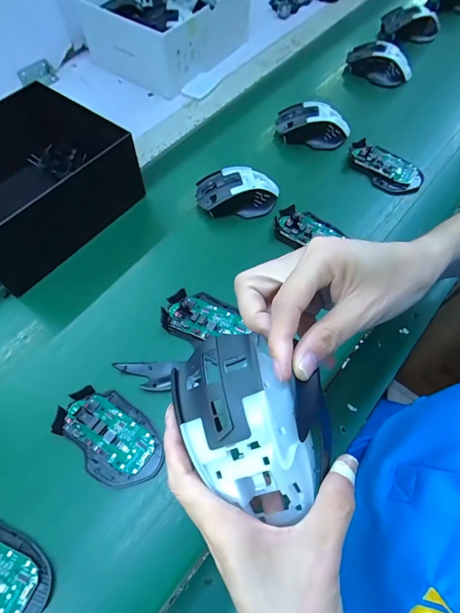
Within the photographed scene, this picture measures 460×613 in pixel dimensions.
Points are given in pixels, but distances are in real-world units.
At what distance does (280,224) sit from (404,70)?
41.2cm

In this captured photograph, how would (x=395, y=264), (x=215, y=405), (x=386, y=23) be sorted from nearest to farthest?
(x=215, y=405) → (x=395, y=264) → (x=386, y=23)

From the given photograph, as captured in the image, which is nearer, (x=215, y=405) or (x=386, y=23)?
(x=215, y=405)

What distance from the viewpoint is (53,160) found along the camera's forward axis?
52.5cm

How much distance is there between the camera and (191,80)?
639 millimetres

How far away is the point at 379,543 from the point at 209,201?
1.396 ft

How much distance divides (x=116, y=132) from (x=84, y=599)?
507 millimetres

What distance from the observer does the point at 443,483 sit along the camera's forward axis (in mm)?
211

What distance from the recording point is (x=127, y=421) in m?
0.33

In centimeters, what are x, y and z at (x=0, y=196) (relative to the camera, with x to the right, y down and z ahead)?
(-31.9, -14.6, 48.7)

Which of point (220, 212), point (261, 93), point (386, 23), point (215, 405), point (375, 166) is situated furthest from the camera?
point (386, 23)

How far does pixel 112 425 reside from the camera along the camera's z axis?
0.32 meters

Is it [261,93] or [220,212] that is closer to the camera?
[220,212]

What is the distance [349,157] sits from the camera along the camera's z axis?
55.2 centimetres

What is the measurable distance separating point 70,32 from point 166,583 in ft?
2.88

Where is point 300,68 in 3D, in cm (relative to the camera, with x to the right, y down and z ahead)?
(12.3, -40.2, 65.6)

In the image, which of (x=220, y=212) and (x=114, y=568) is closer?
(x=114, y=568)

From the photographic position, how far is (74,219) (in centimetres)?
44.9

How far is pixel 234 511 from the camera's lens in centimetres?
15.8

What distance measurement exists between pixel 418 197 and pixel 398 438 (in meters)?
0.38

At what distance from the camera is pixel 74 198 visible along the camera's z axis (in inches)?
17.48

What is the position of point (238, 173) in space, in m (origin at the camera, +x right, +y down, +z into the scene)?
(0.011, -0.171, 0.480)

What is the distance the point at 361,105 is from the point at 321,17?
227 mm
